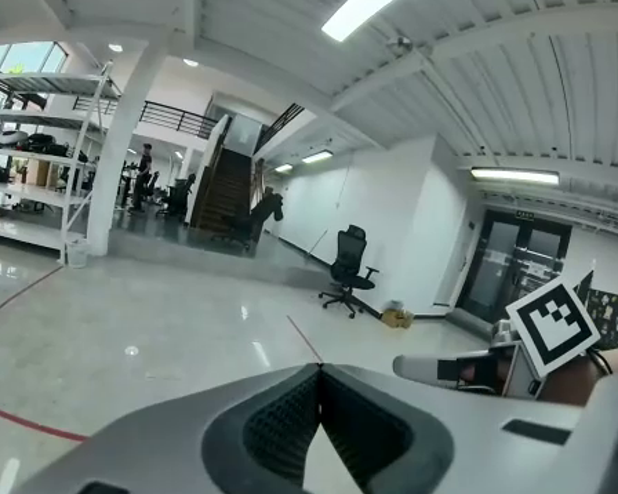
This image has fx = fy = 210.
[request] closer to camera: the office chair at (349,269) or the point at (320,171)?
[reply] The office chair at (349,269).
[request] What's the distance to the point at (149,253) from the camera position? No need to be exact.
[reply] 223 cm.
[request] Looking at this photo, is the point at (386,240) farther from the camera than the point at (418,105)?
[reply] Yes.
